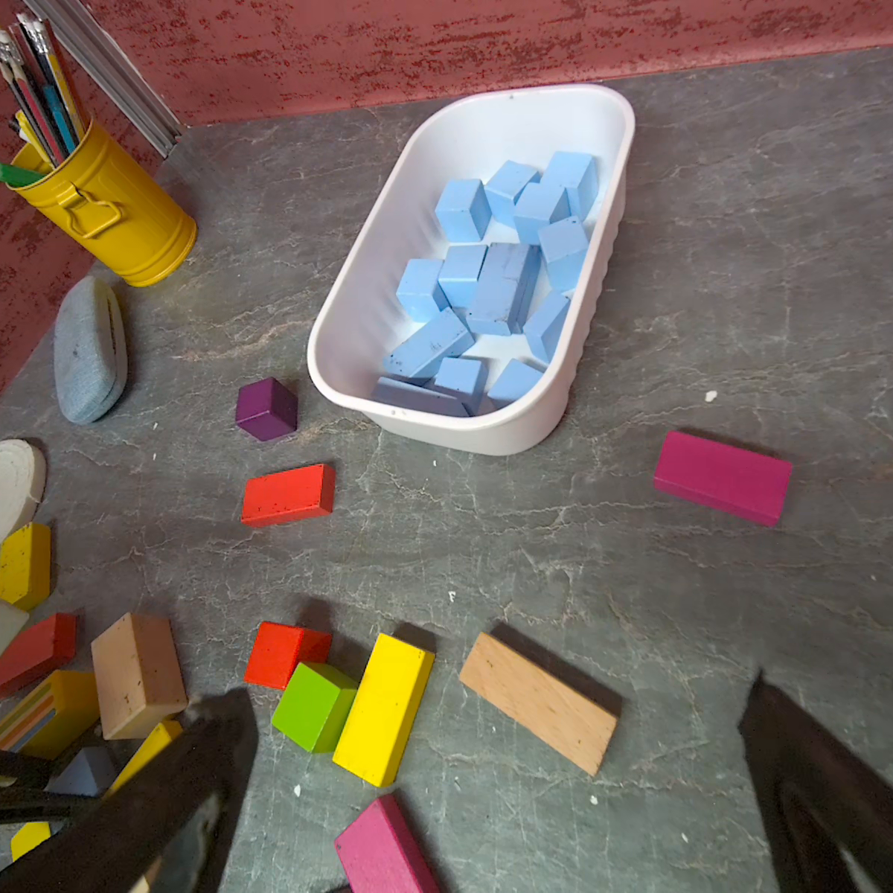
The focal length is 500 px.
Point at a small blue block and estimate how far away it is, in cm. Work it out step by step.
Pixel: (464, 212)
Edge pixels: (434, 210), (490, 210)
Size in pixels = 490 - 434 = 56 px
Physical size ≈ 4.2 cm
Distance = focal length · physical size / size in pixels = 500 · 4.2 / 56 = 37.5 cm
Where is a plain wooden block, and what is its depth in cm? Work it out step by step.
Pixel: (504, 677)
Edge pixels: (468, 657), (606, 747)
Size in pixels = √((606 - 468)² + (747 - 657)²) = 165 px
Physical size ≈ 7.3 cm
Distance = focal length · physical size / size in pixels = 500 · 7.3 / 165 = 22.1 cm
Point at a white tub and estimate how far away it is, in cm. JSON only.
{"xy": [519, 125], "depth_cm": 36.7}
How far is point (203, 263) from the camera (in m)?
0.50
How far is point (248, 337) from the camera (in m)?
0.43
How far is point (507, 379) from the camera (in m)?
0.31
